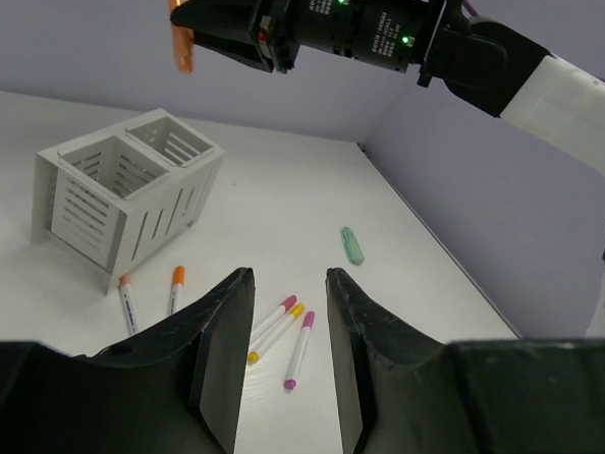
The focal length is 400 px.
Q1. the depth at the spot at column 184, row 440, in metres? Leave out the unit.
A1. 0.070

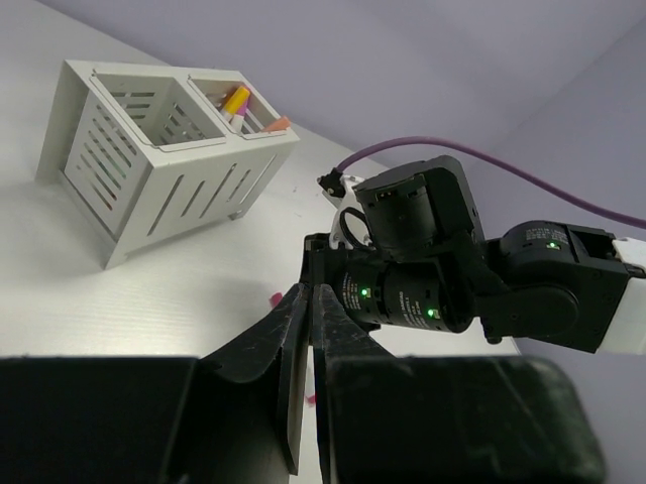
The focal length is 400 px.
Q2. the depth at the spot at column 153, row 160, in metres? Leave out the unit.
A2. 0.272

